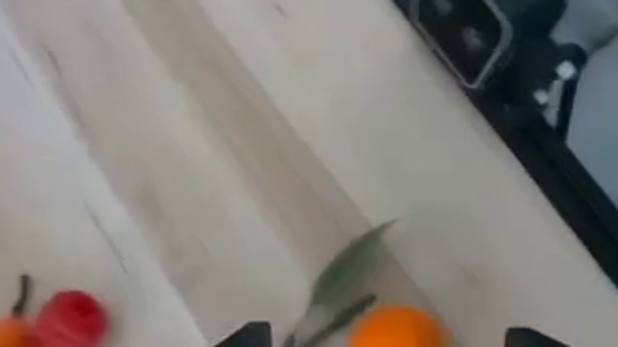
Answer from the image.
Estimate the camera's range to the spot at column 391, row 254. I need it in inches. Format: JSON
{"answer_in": 9.1}
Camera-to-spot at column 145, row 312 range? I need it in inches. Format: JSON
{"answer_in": 8.9}
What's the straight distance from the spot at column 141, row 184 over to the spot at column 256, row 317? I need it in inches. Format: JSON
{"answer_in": 2.7}
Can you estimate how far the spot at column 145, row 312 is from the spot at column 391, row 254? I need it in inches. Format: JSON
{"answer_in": 3.8}
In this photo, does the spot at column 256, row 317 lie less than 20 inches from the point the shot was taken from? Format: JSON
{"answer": true}
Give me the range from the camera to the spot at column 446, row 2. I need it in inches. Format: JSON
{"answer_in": 8.9}
